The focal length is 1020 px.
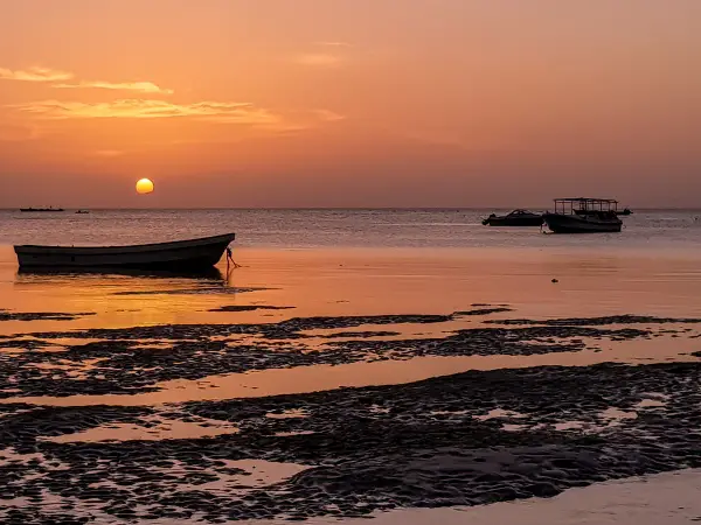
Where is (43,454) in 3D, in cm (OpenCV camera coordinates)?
(-381, 239, 1277)

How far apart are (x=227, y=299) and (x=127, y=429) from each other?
22840 millimetres

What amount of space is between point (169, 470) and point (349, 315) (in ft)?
60.7

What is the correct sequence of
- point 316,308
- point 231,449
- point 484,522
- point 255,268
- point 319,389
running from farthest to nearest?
1. point 255,268
2. point 316,308
3. point 319,389
4. point 231,449
5. point 484,522

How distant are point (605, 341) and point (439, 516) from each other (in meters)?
14.6

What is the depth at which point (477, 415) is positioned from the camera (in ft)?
49.7

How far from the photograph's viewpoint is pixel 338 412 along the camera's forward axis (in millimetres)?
15384

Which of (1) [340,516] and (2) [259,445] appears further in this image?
(2) [259,445]

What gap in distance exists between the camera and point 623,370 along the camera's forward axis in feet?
63.1

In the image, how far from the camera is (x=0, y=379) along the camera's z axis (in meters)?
18.5

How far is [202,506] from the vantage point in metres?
10.5

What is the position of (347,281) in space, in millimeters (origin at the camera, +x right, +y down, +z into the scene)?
(-127, 857, 45160)

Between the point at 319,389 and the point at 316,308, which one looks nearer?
the point at 319,389

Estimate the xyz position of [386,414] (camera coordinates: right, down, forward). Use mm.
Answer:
(535, 2287, 15233)

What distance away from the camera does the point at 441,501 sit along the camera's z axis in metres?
10.8

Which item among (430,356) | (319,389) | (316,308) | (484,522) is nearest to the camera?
(484,522)

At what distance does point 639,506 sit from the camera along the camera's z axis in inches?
419

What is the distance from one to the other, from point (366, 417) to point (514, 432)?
91.6 inches

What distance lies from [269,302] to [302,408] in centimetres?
1950

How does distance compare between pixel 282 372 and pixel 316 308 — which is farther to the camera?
pixel 316 308

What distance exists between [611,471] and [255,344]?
42.2 feet

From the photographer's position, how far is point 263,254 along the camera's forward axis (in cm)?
7535

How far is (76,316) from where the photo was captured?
3046 centimetres
